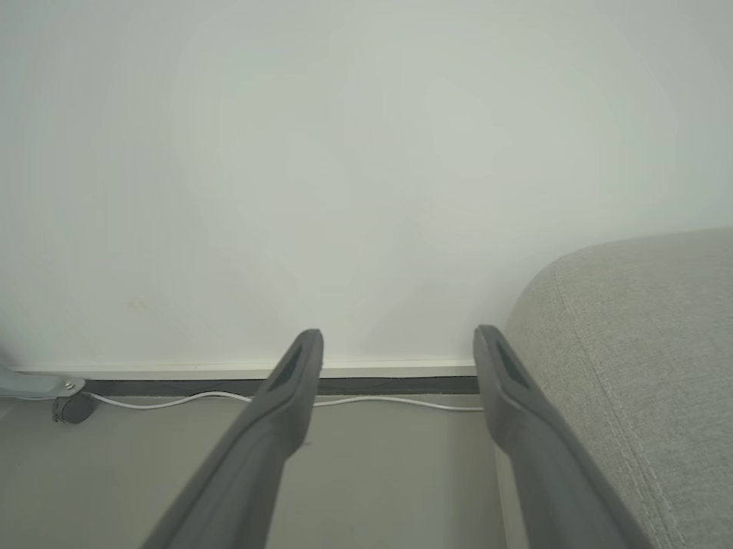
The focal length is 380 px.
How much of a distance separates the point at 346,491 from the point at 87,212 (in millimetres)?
544

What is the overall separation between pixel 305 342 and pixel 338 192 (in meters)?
0.413

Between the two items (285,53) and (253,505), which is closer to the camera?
(253,505)

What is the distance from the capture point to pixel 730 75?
35.8 centimetres

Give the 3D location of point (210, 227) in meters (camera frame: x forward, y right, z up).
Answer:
(0.548, -0.218, 0.065)

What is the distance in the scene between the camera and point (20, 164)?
540 millimetres

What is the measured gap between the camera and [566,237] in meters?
0.477

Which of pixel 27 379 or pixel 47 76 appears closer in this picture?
pixel 47 76

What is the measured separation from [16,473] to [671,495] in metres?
0.929

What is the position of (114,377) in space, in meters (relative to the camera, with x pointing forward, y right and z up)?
(0.747, -0.493, -0.202)

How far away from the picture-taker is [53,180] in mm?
546

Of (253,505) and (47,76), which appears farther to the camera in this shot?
(47,76)

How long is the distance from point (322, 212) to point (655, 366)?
1.338 ft

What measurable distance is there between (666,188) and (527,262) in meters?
0.179

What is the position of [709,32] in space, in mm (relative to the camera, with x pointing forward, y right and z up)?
(344, 331, 237)

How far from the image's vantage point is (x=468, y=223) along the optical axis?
0.488m

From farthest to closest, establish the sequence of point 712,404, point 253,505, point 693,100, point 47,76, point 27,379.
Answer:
point 27,379 → point 47,76 → point 693,100 → point 712,404 → point 253,505

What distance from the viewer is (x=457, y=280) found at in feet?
1.757

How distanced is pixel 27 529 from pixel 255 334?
439mm

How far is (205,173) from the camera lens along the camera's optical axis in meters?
0.506

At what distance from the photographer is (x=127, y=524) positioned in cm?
52.6

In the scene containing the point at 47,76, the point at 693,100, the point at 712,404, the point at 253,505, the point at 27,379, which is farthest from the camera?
the point at 27,379

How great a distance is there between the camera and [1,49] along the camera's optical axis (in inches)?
18.17
